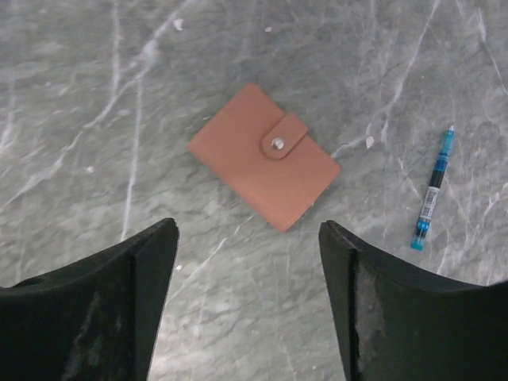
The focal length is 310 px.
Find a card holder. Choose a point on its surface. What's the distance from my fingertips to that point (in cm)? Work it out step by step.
Where the fingertips would meet: at (253, 223), depth ≈ 14.9 cm
Card holder: at (258, 147), depth ≈ 24.8 cm
Ahead = object depth − fingertip depth = 24.8 − 14.9 = 9.9 cm
Right of the fingertips ≈ 0.2 cm
Down from the fingertips ≈ -4.9 cm
Distance = √(ahead² + right² + down²) = √(9.9² + 0.2² + (-4.9)²) = 11.0 cm
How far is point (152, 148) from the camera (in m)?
0.258
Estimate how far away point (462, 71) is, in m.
0.294
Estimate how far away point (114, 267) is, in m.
0.089
